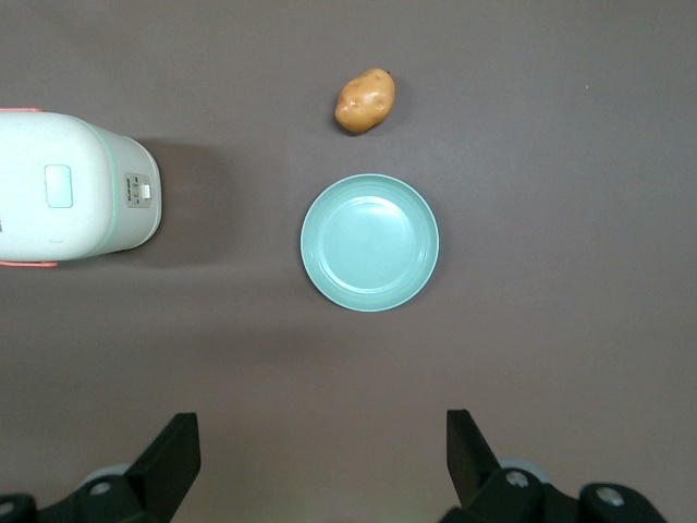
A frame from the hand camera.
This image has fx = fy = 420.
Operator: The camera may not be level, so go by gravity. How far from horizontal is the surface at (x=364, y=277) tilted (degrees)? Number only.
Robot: 1
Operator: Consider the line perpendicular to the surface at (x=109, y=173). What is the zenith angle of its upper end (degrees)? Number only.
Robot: 85
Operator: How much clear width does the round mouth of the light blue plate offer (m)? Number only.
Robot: 0.18
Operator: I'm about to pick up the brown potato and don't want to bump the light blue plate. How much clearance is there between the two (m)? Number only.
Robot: 0.06
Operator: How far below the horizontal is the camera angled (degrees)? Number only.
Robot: 83
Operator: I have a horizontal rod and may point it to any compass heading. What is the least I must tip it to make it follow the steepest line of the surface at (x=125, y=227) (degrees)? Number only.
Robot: 87
